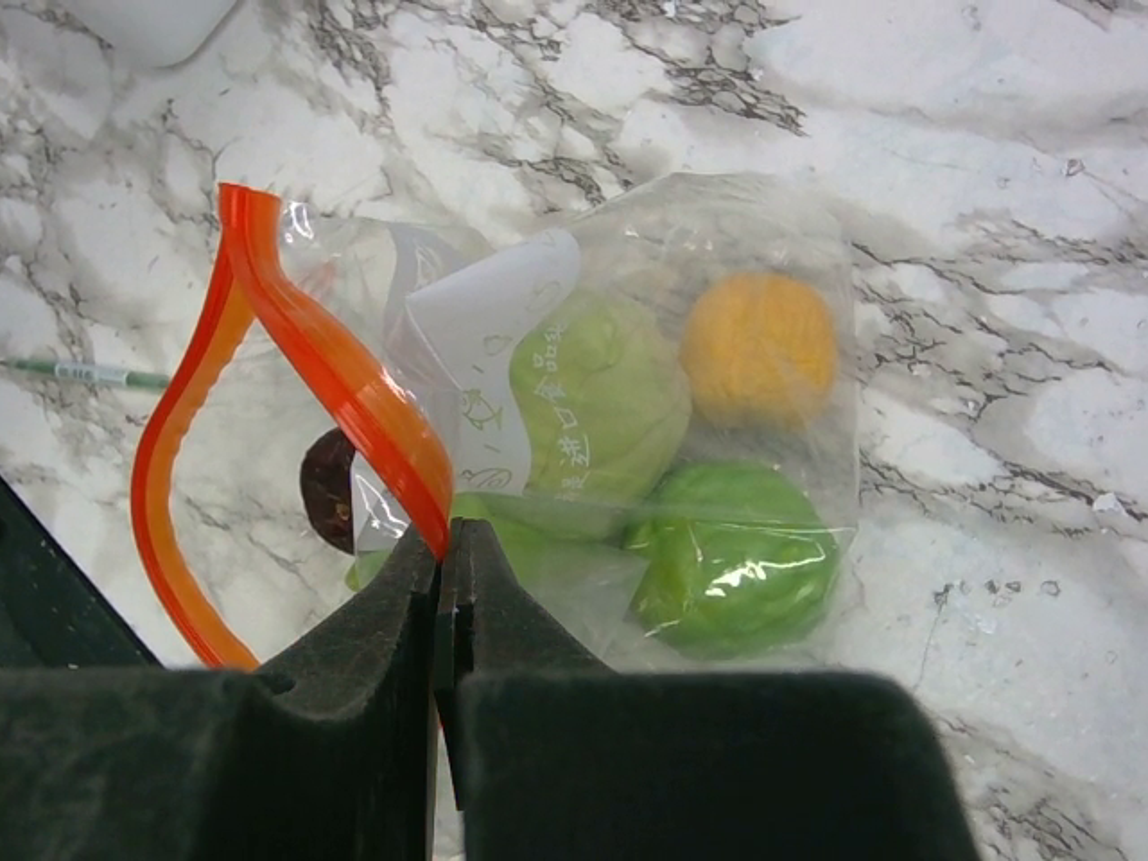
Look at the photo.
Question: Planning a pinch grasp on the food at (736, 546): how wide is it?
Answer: 6.6 centimetres

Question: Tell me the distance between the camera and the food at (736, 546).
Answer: 26.7 centimetres

